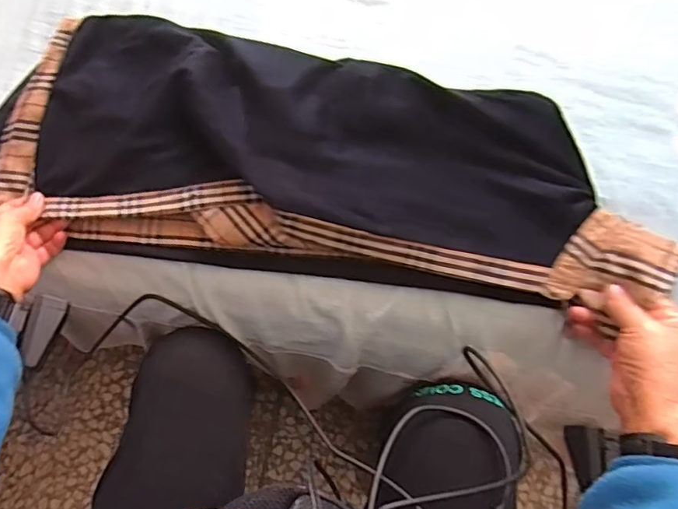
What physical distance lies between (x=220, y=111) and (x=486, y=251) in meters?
0.297

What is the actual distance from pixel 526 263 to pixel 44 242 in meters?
0.495

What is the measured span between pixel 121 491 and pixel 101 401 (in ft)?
1.719

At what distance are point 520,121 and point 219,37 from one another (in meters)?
0.328

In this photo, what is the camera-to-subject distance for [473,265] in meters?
0.518

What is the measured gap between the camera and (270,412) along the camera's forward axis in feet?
3.138

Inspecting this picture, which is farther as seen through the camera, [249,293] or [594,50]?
[594,50]

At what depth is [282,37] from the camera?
60.8cm

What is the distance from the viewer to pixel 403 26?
62.7cm

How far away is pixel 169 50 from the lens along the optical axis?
1.788 feet

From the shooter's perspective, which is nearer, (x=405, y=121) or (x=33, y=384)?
(x=405, y=121)

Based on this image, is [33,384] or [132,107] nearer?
[132,107]

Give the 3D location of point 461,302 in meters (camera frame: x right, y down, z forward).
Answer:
(0.117, 0.047, 0.526)

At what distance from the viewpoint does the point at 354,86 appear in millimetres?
535

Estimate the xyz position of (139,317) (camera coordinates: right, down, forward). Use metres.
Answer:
(-0.234, 0.073, 0.580)

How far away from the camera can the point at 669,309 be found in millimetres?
487

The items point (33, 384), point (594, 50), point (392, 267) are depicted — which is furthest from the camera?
point (33, 384)

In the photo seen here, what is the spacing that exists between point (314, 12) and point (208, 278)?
35.4cm

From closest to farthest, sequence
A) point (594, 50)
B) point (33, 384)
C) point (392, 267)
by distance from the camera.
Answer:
1. point (392, 267)
2. point (594, 50)
3. point (33, 384)

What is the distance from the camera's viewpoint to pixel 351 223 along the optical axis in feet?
1.660

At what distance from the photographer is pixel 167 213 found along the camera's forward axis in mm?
519

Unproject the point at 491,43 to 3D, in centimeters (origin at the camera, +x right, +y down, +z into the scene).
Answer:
(17.1, -24.1, 62.3)

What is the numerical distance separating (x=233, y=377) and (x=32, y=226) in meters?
0.267
